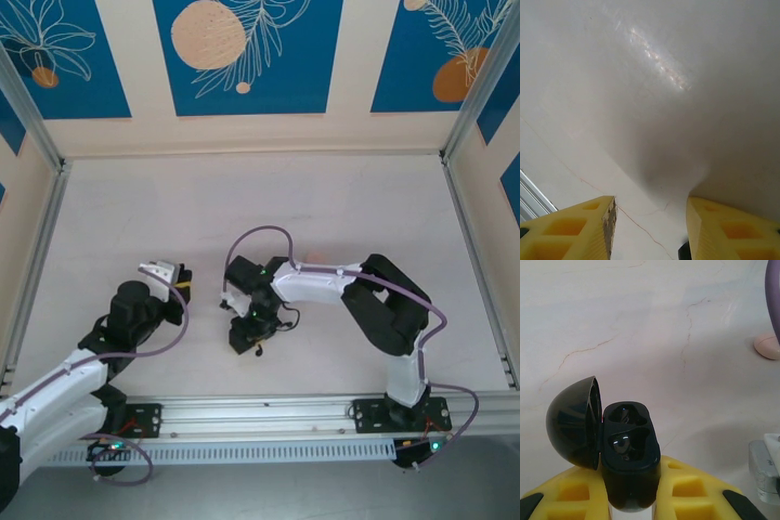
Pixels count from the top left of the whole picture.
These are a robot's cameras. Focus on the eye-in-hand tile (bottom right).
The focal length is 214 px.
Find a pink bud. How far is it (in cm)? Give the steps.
Pixel: (769, 346)
Edge pixels: (762, 334), (771, 359)
Apparent size = √((771 − 762)² + (359 − 334)²) = 27 px
True size ≈ 4.2 cm
Distance from the camera = focal length × true size ÷ apparent size = 214 × 4.2 ÷ 27 = 33.3 cm
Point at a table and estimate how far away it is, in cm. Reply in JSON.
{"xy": [618, 325], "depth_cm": 32.8}
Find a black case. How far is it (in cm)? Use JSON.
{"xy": [628, 445], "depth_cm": 8.1}
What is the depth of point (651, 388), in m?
0.261
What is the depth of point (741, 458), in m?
0.219
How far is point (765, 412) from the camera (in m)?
0.262
